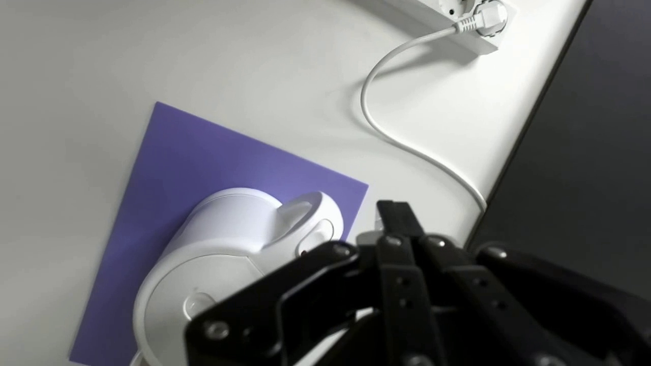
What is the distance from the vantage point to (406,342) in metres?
0.074

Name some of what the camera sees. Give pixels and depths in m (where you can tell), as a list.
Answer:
- purple mat (173,147): 0.416 m
- oval button (318,234): 0.283 m
- plugged-in cord (368,81)
- kettle (203,284): 0.263 m

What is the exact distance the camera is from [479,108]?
45.4 centimetres

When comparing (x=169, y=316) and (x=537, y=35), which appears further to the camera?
(x=537, y=35)

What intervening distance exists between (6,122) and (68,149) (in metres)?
0.064

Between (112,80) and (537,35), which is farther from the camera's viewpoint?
(537,35)

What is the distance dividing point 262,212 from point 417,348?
298 millimetres

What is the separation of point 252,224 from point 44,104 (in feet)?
0.905

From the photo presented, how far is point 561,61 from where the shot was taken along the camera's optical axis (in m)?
0.451

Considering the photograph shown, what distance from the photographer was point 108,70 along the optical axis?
1.297 feet

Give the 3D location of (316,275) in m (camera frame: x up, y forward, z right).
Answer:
(-0.026, 0.107, -0.003)

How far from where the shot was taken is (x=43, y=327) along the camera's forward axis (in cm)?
43.5

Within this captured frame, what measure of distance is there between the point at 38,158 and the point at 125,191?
0.094 metres

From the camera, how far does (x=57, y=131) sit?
1.311ft

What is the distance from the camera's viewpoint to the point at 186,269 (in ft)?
0.855

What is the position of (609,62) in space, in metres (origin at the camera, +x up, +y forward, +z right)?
(0.150, 0.457, 0.345)

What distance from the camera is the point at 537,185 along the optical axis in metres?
0.473

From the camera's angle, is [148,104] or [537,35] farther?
[537,35]
